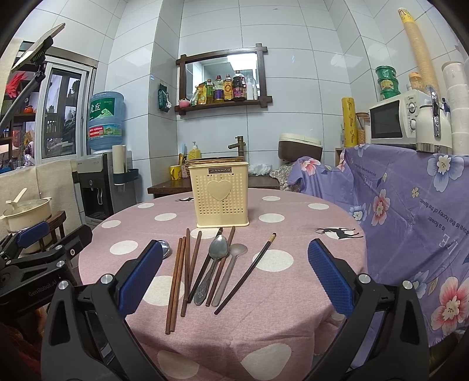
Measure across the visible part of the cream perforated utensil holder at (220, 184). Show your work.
Real size ≈ 12.9 cm
Edges: (194, 195), (247, 193)
Size in pixels = √((247 − 194)² + (195 − 193)²) = 53 px
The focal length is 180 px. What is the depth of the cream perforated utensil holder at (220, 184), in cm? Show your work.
Distance from the camera = focal length × real size / size in pixels = 180 × 12.9 / 53 = 43.8 cm
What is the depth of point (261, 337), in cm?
14.3
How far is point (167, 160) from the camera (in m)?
1.29
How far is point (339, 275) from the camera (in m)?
0.07
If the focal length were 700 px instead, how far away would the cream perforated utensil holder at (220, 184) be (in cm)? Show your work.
Distance from the camera = focal length × real size / size in pixels = 700 × 12.9 / 53 = 170.4 cm
